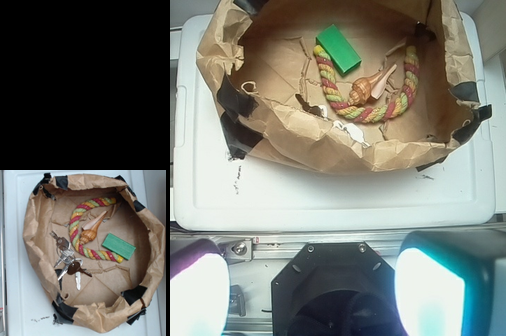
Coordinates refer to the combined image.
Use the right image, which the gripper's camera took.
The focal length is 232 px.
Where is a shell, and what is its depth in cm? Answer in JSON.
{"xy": [369, 87], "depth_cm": 28.4}
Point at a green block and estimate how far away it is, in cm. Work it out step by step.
Location: (338, 48)
Opposite edges: (323, 30), (353, 70)
Size in pixels = √((353 − 323)² + (70 − 30)²) = 50 px
Physical size ≈ 6.6 cm
Depth = focal length × physical size ÷ size in pixels = 232 × 6.6 ÷ 50 = 30.6 cm
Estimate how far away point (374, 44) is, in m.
0.30
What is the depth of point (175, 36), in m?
0.31
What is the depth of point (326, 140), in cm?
17.7
